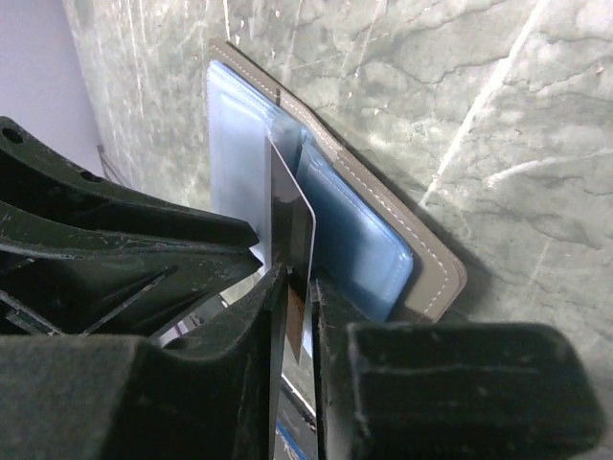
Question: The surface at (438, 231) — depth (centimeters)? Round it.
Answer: 11 cm

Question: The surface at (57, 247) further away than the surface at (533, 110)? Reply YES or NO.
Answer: YES

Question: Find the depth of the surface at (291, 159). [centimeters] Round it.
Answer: 15 cm

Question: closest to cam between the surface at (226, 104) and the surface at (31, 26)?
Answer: the surface at (226, 104)

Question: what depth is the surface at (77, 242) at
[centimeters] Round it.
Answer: 14 cm

